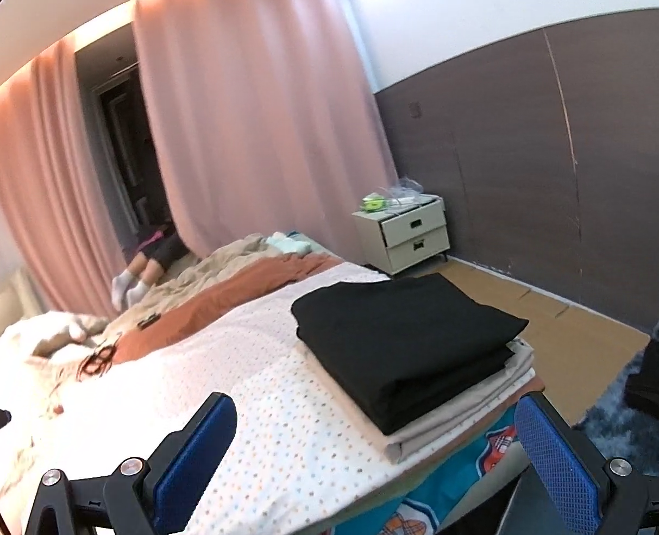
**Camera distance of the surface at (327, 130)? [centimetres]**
about 188 centimetres

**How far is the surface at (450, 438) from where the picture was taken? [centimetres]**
about 43 centimetres

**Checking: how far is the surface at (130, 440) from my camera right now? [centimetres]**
about 66 centimetres

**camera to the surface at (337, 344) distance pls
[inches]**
about 20 inches

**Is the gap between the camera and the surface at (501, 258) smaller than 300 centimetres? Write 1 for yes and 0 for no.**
1

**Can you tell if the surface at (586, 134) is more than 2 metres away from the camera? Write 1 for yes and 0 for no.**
0

